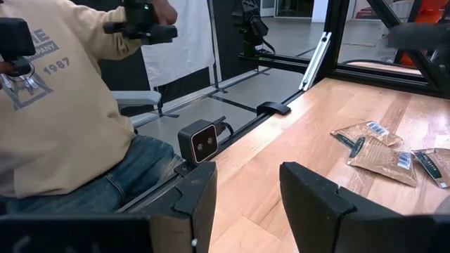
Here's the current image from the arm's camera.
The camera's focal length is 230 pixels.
Gripper needs to go left or right to reach the brown tea sachet at (388, 161)? -> right
Side of the barcode at (378, 129) with respect to the end effector: left or right? -> right
The barcode at (378, 129) — how far ahead of the fingertips along the approach axis? Answer in mm. Roughly is fine. Number only. -> 234
